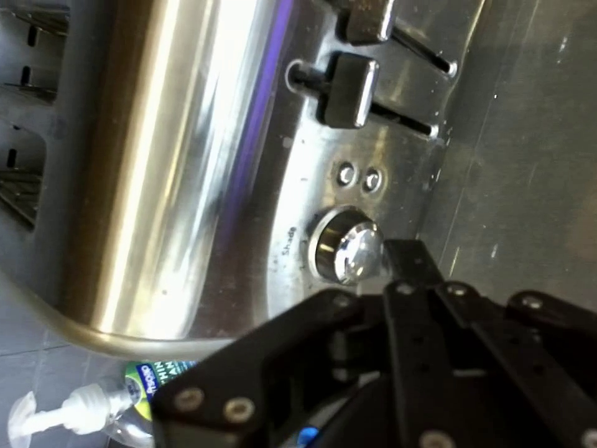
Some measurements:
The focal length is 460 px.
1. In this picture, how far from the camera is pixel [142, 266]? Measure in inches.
6.8 inches.
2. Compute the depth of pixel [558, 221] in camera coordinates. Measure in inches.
9.7 inches.
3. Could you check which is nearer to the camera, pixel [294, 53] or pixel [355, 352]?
Pixel [355, 352].
